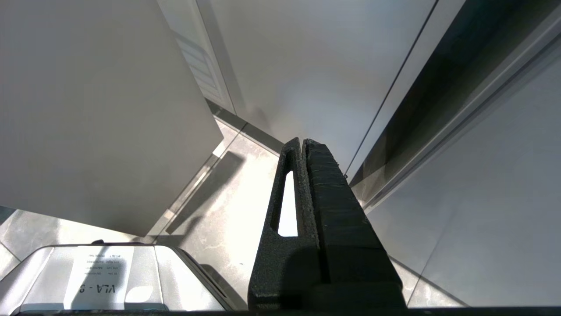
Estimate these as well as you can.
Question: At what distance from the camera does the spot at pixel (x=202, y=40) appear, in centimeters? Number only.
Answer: 51.9

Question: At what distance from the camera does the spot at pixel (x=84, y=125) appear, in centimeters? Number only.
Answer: 34.7

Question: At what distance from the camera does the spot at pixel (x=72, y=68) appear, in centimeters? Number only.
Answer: 30.1

